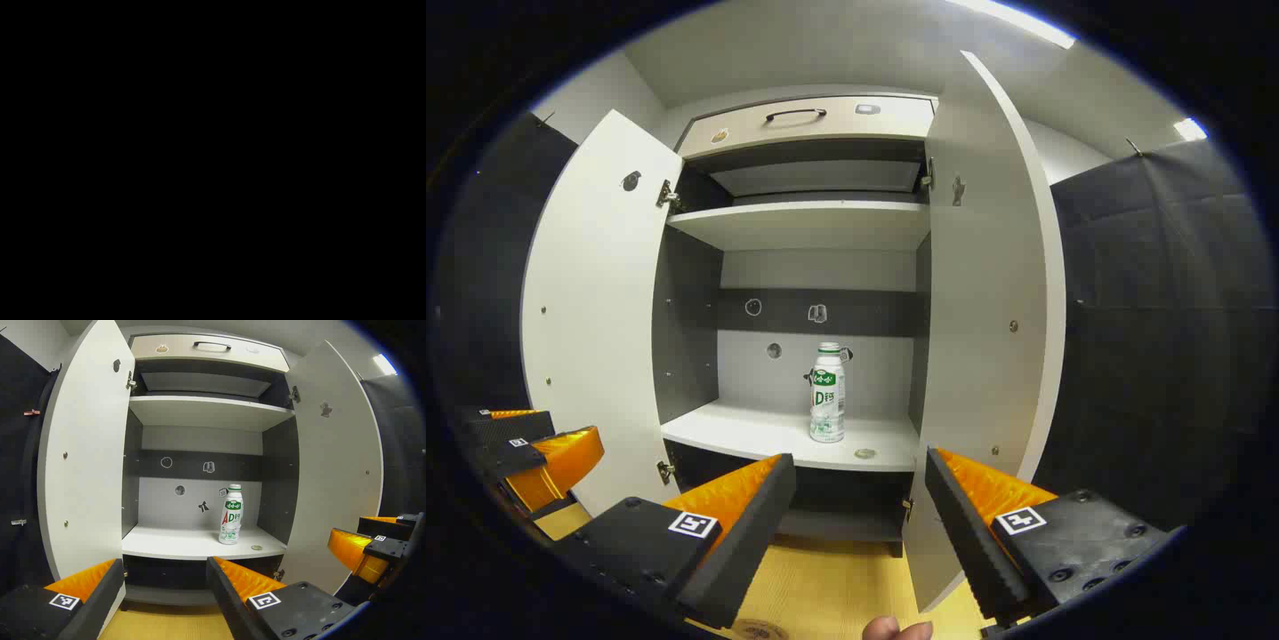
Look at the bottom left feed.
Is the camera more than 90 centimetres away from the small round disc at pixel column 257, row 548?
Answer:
no
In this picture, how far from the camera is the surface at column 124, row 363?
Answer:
Roughly 29.6 centimetres.
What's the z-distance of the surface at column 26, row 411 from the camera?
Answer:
Around 47.5 centimetres.
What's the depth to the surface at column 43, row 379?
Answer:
About 52.4 centimetres from the camera.
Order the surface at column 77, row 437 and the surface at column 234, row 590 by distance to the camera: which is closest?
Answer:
Going with the surface at column 234, row 590.
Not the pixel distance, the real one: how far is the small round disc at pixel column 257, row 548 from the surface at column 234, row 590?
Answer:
About 43.5 centimetres.
